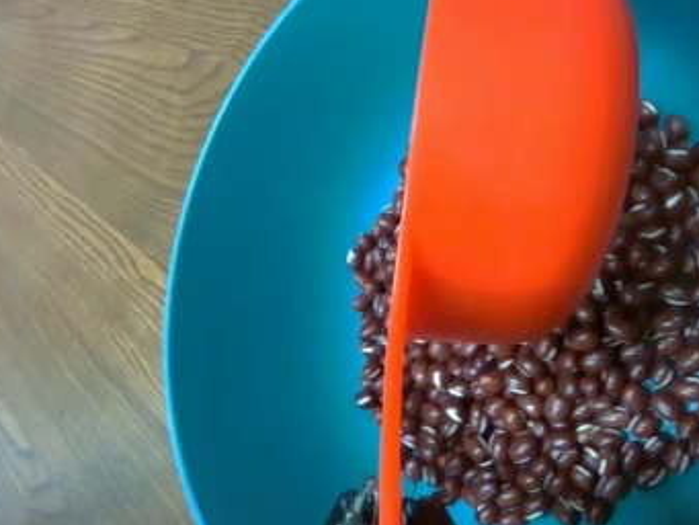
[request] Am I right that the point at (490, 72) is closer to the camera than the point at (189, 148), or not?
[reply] Yes
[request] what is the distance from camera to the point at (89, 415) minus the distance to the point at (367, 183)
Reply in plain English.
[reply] I'd say 202mm.
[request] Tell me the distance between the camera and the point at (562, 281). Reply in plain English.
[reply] 94mm or so.
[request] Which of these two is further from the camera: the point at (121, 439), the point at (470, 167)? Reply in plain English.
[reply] The point at (121, 439) is the farther one.
